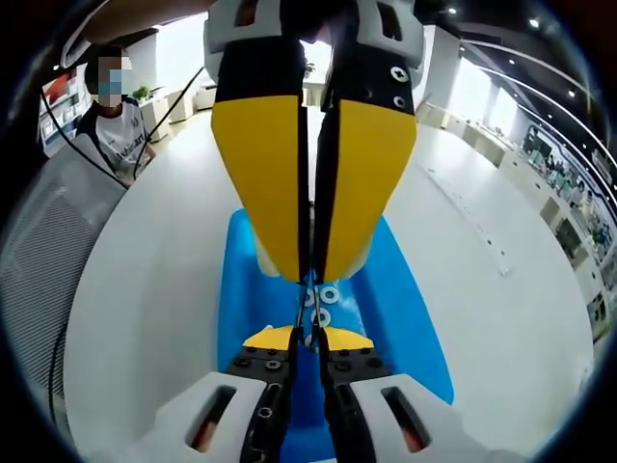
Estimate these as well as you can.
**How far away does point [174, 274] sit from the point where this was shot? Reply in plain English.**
Depth: 16.2 cm.

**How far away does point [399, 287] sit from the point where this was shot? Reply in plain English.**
Depth: 13.0 cm.

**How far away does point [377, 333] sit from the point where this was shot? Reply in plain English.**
Depth: 14.1 cm.

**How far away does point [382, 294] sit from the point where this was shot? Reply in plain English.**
Depth: 15.0 cm.

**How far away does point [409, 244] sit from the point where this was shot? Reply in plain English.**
Depth: 21.3 cm.

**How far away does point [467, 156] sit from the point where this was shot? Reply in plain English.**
Depth: 52.9 cm.

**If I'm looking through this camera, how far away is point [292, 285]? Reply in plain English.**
Looks like 16.7 cm.

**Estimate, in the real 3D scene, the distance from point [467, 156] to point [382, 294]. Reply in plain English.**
My estimate is 71.2 cm.

